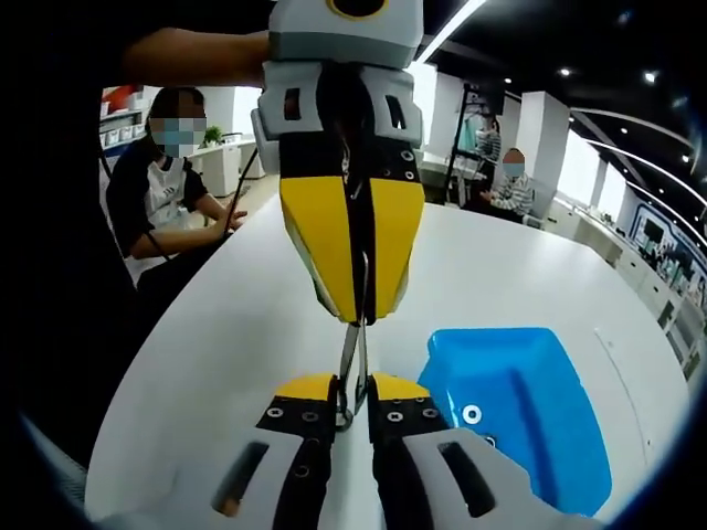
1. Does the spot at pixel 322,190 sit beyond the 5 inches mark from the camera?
No
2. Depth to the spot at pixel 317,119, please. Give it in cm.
Around 7.7 centimetres.
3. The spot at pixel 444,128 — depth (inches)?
About 132.1 inches.
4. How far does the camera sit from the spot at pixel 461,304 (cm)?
Looks like 24.4 centimetres.
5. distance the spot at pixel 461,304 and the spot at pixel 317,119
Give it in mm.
The distance is about 236 millimetres.
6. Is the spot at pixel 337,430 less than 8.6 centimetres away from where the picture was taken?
No
